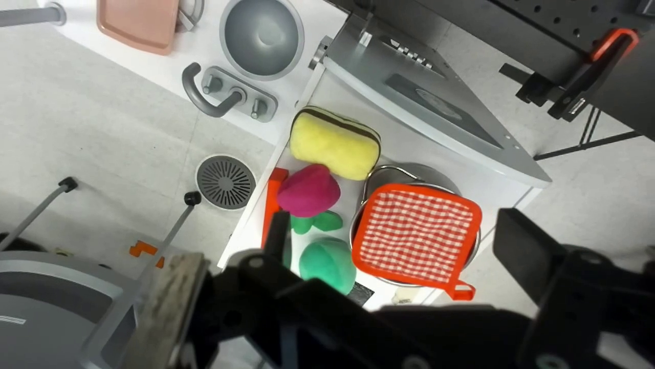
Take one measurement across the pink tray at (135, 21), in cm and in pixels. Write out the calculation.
Real size: about 14.8 cm
Opposite edges: (98, 27), (175, 27)
Size in pixels = 175 - 98 = 77 px
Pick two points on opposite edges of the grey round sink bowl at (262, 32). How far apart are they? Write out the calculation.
Real size: about 15.6 cm
Opposite edges: (220, 40), (303, 40)
Size in pixels = 303 - 220 = 83 px
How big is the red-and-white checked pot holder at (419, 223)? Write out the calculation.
Real size: about 10.8 cm
Opposite edges: (361, 219), (469, 251)
Size in pixels = sqrt((469 - 361)^2 + (251 - 219)^2) = 113 px
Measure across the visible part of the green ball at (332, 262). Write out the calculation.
Real size: about 6.1 cm
Opposite edges: (303, 251), (355, 272)
Size in pixels = sqrt((355 - 303)^2 + (272 - 251)^2) = 56 px
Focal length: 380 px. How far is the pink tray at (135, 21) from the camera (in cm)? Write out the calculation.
Depth = focal length * real size / size in pixels = 380 * 14.8 / 77 = 73.0 cm
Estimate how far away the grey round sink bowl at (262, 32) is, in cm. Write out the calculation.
Depth = focal length * real size / size in pixels = 380 * 15.6 / 83 = 71.4 cm
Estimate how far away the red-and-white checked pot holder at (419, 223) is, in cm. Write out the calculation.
Depth = focal length * real size / size in pixels = 380 * 10.8 / 113 = 36.3 cm
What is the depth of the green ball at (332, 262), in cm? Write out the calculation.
Depth = focal length * real size / size in pixels = 380 * 6.1 / 56 = 41.4 cm
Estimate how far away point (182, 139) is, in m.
1.335
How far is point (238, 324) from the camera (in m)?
0.116
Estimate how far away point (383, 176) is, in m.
0.356
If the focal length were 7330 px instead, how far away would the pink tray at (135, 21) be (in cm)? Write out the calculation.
Depth = focal length * real size / size in pixels = 7330 * 14.8 / 77 = 1408.9 cm
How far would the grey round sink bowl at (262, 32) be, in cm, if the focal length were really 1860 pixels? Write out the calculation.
Depth = focal length * real size / size in pixels = 1860 * 15.6 / 83 = 349.6 cm
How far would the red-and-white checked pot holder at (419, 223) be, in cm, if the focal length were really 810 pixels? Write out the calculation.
Depth = focal length * real size / size in pixels = 810 * 10.8 / 113 = 77.4 cm
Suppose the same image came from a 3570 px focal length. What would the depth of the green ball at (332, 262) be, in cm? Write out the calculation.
Depth = focal length * real size / size in pixels = 3570 * 6.1 / 56 = 388.9 cm
